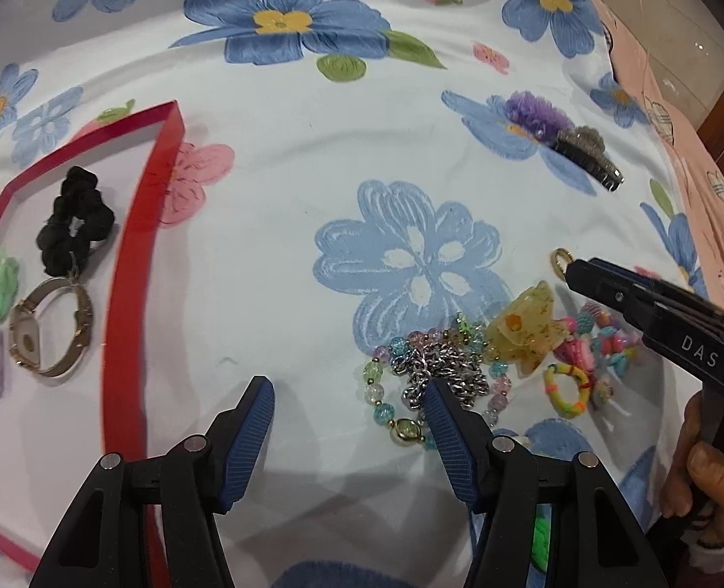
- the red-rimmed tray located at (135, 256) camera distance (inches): 4.5
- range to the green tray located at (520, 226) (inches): not in frame
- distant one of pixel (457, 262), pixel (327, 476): pixel (457, 262)
